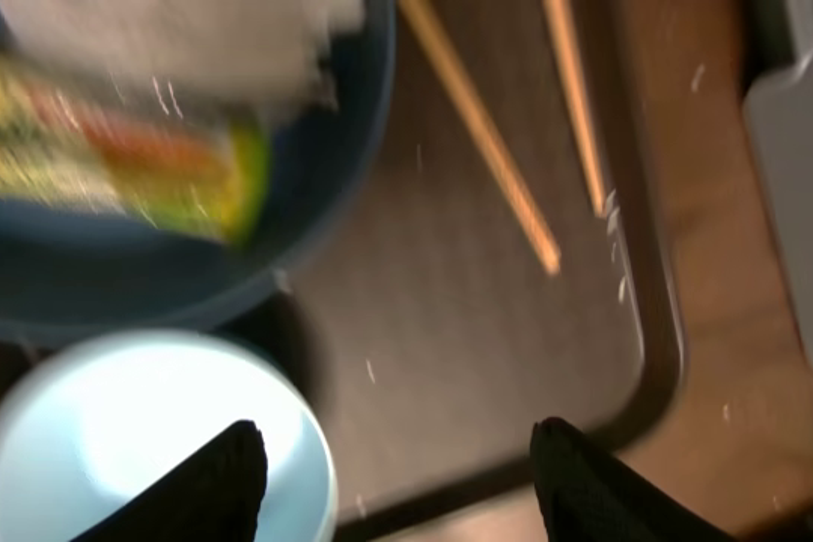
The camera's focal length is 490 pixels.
Operator: How far apart sideways are the gripper tips and the light-blue bowl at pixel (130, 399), and in what direction?
Robot: left 104 mm
Operator: What is the forward (approach-axis) distance from the jaw tips to the light-blue bowl?
Robot: 79 mm
